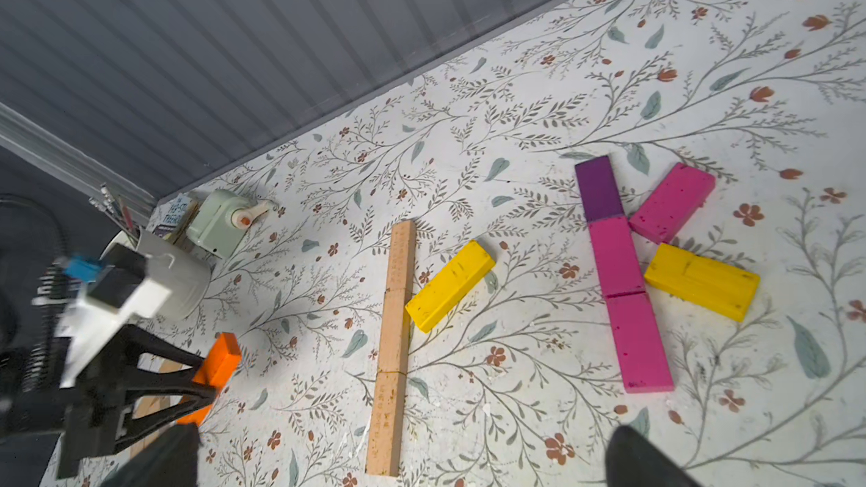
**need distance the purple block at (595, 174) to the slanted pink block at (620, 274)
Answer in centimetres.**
Approx. 9.1 centimetres

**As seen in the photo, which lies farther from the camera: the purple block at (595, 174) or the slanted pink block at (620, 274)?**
The purple block

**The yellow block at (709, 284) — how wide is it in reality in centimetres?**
Approx. 3.1 centimetres

